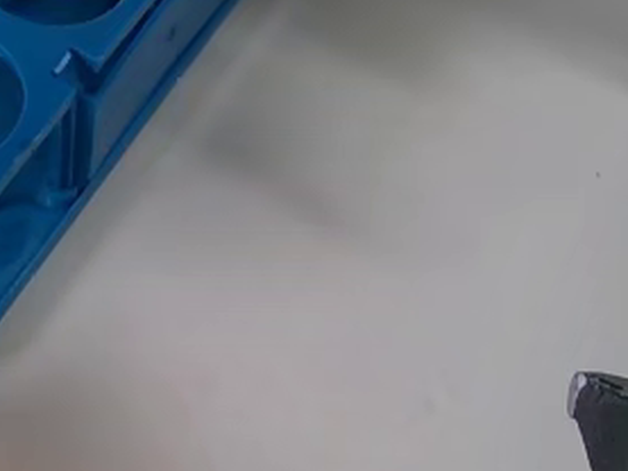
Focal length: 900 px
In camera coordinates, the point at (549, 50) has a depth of 243 millimetres.
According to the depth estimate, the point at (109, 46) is 153 millimetres from the camera.
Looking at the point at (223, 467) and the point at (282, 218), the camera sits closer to the point at (223, 467).
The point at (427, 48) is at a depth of 233 millimetres.
